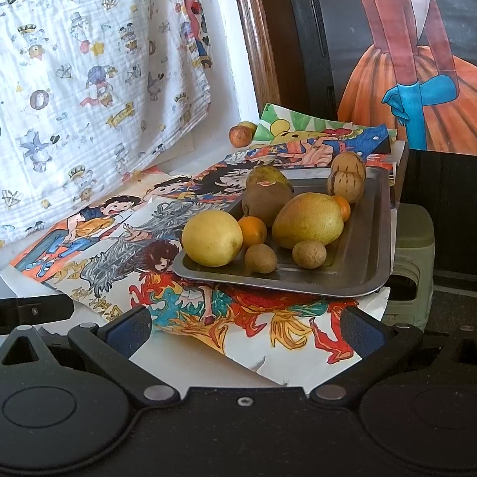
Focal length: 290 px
- If I nudge the small brown round fruit at (308, 253) away from the pale green stool at (415, 226), which way does it travel in the photo, left or right?
- Left
- If someone who confuses left with right were asked to point at the object on the left here, which would they point at, the small brown round fruit at (308, 253) or the pale green stool at (415, 226)?
- The pale green stool
- Going by the picture, should the patterned cloth at (64, 78) be shifted left or right to make it more off-centre?
- Left
